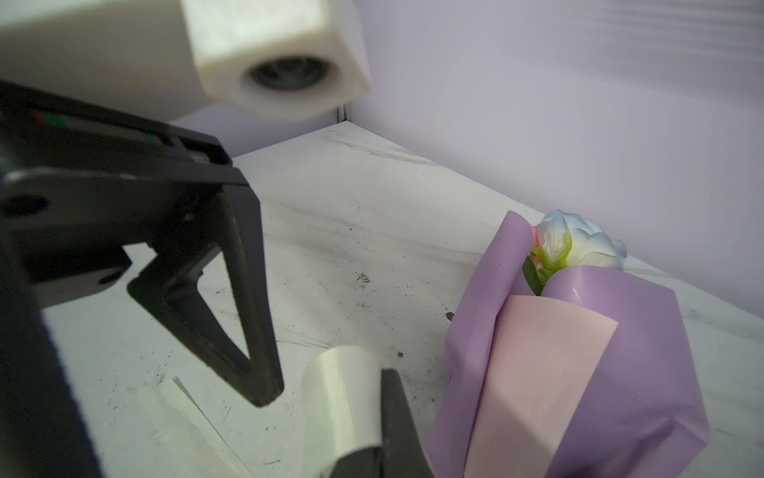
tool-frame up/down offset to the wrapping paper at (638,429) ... 7.7 cm down.
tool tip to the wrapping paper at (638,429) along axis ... 2.6 cm.
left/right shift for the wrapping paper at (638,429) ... 15.2 cm right.
